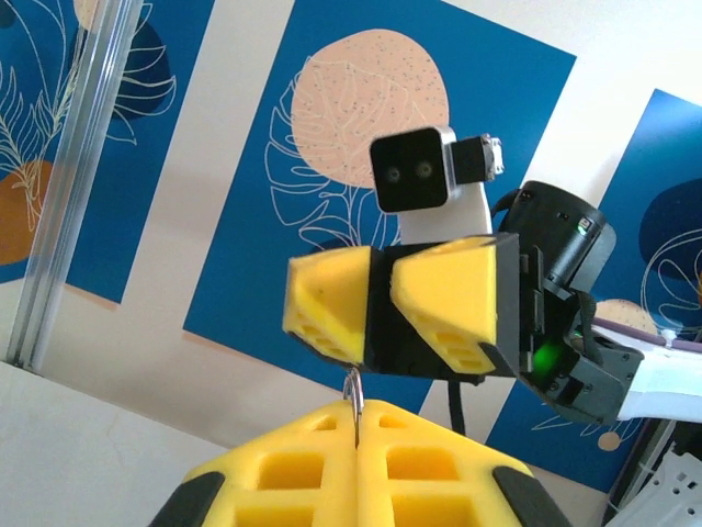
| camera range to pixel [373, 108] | 25 in |
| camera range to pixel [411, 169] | 9 in |
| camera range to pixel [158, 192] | 27 in |
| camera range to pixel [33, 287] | 27 in |
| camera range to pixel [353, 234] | 27 in |
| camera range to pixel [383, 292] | 8 in |
